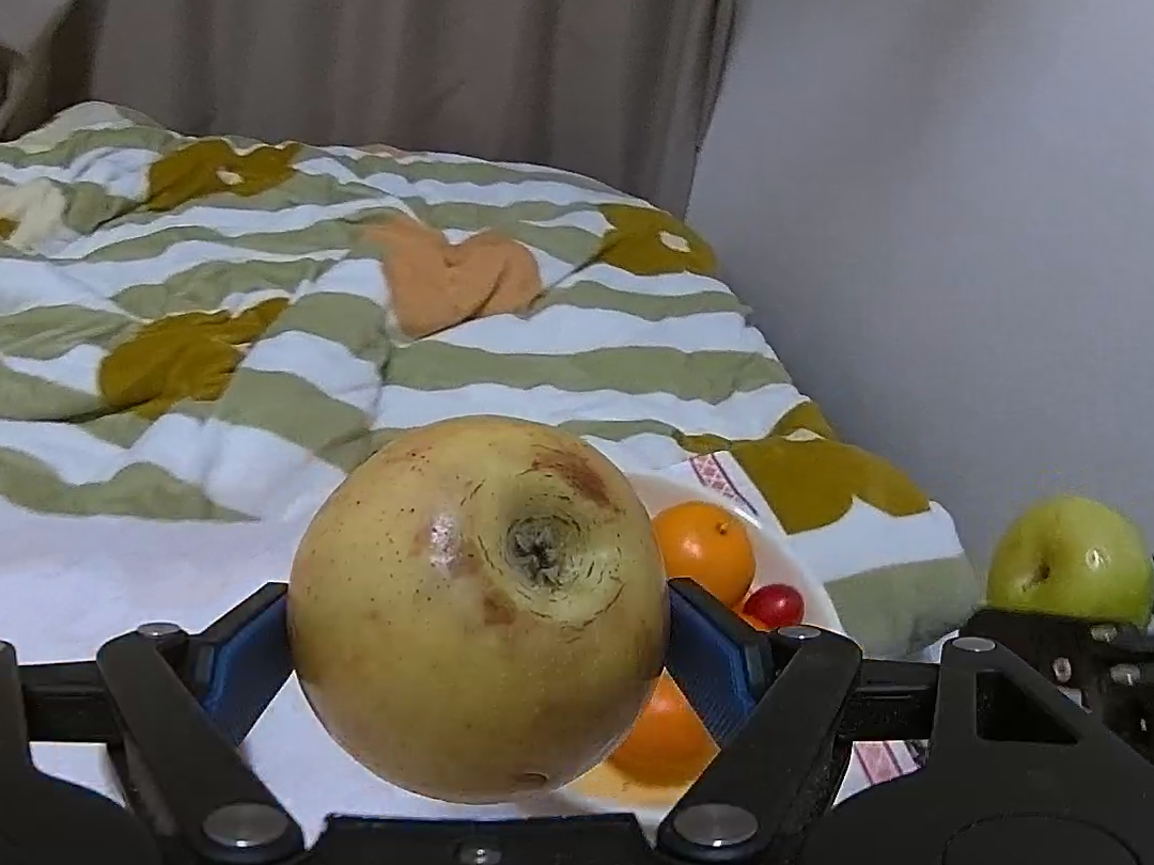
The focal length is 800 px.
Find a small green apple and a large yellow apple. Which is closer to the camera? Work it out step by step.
Small green apple: pixel (1071, 554), depth ≈ 16.5 cm
Large yellow apple: pixel (478, 587), depth ≈ 11.4 cm
Comparison: 11.4 < 16.5
Closer: large yellow apple
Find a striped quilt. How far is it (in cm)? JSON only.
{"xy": [104, 313], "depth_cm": 77.1}
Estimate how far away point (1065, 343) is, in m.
0.666
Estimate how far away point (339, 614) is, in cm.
11.9
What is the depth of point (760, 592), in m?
0.365
